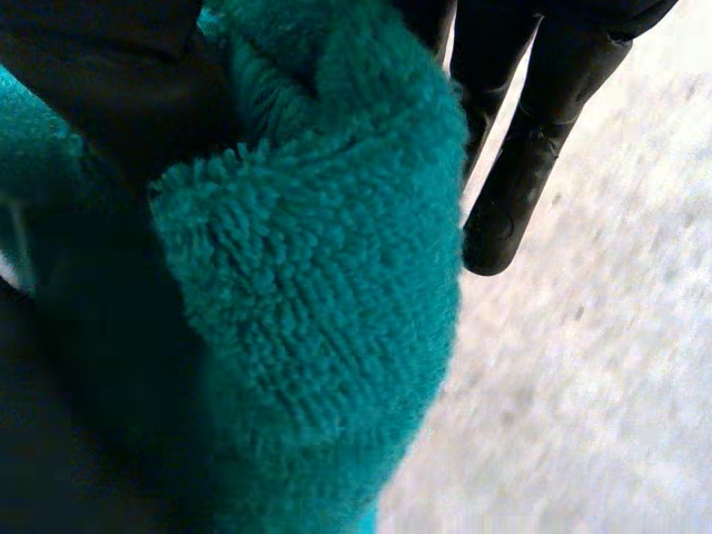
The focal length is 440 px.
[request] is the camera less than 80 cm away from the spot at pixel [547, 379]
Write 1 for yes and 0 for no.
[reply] 1
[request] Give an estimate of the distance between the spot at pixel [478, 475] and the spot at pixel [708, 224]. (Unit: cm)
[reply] 38.5
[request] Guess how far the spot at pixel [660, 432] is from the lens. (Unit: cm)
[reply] 46.1
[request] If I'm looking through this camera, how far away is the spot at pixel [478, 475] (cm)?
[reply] 46.3
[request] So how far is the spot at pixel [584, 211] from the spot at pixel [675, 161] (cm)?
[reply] 12.6
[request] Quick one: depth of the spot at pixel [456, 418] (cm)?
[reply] 47.4
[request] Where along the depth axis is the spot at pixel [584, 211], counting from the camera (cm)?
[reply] 50.5
